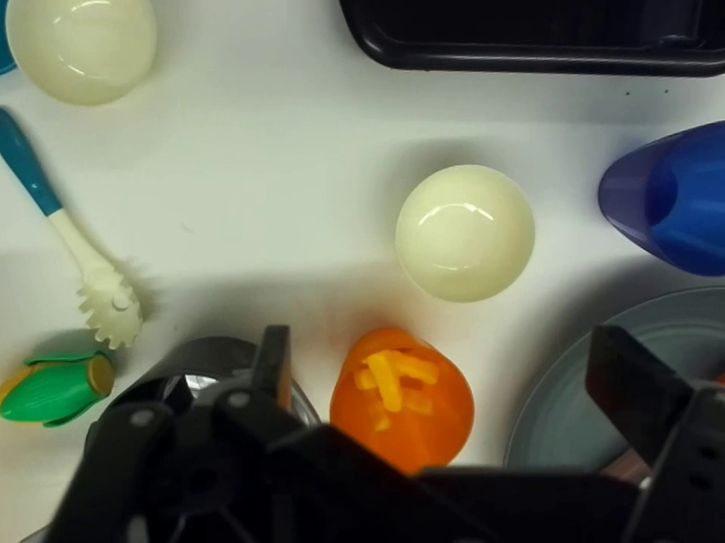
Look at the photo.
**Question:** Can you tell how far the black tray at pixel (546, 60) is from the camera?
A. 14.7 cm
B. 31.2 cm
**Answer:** B. 31.2 cm

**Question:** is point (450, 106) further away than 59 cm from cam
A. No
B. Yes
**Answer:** A. No

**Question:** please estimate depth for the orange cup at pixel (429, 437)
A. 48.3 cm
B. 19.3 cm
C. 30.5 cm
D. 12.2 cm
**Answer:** C. 30.5 cm

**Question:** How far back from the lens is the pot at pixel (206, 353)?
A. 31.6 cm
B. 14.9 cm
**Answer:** A. 31.6 cm

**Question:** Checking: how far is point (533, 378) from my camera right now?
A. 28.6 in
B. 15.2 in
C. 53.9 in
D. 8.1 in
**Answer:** B. 15.2 in

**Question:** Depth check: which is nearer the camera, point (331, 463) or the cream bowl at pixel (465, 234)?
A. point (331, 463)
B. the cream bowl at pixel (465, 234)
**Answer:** A. point (331, 463)

